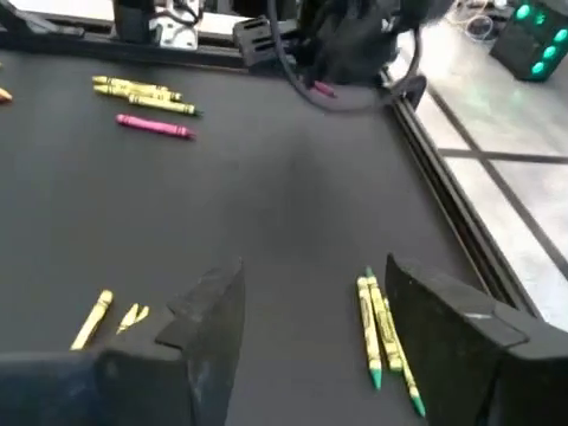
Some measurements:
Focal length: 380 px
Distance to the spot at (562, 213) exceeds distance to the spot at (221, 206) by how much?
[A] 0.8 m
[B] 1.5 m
B
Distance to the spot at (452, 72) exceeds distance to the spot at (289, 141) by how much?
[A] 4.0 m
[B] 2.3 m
B
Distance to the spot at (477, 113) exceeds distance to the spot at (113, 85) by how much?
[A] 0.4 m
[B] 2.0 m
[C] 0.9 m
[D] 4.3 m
B
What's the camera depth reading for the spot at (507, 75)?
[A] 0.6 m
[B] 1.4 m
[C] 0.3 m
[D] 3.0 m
D
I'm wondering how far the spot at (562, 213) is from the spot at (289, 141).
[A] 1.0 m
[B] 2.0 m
B
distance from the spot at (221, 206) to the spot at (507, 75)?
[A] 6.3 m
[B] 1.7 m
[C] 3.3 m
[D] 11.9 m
C
